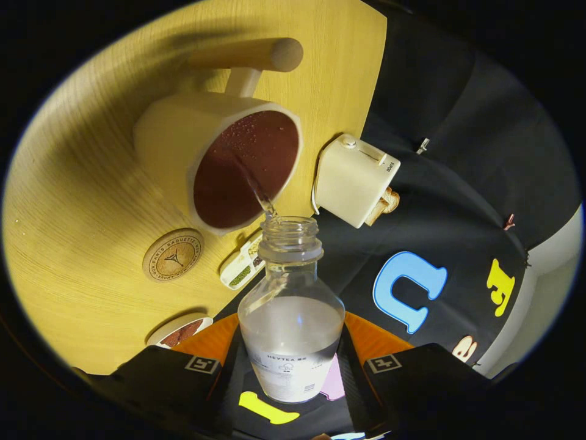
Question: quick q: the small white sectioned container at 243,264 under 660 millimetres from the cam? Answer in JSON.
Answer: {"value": true}

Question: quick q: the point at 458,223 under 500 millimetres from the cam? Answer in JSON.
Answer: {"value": false}

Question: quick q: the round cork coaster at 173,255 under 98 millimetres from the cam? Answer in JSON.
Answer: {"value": false}

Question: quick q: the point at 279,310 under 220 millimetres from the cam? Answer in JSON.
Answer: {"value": true}

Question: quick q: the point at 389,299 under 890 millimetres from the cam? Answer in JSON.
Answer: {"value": true}

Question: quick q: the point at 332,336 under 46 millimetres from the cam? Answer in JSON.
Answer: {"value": false}

